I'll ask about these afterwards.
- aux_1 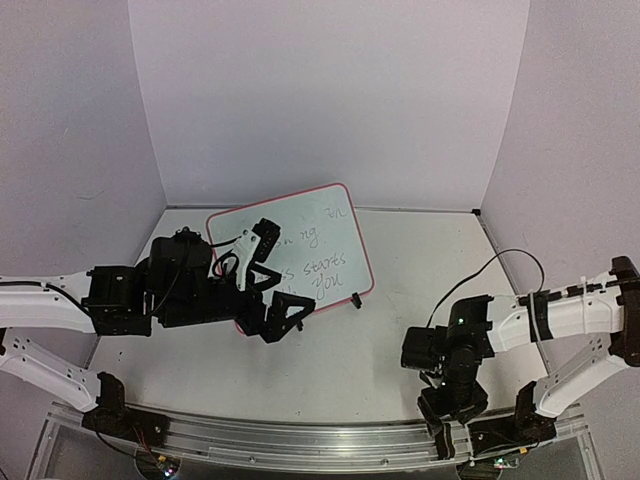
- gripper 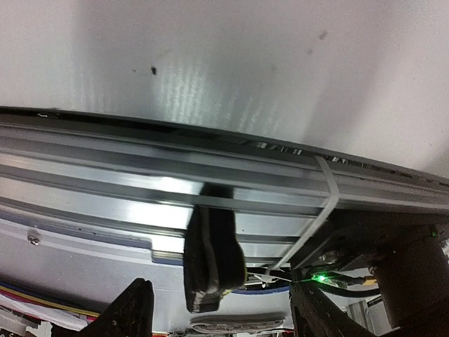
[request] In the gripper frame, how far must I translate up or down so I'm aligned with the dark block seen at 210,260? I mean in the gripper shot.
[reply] 1.2 cm up
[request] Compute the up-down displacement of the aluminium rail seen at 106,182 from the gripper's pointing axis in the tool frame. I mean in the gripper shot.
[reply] 3.7 cm up
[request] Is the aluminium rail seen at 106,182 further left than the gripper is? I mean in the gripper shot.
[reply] yes
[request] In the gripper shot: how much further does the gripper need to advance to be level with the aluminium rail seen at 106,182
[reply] around 2.6 cm
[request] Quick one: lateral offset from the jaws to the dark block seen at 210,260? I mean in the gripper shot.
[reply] 0.6 cm to the left
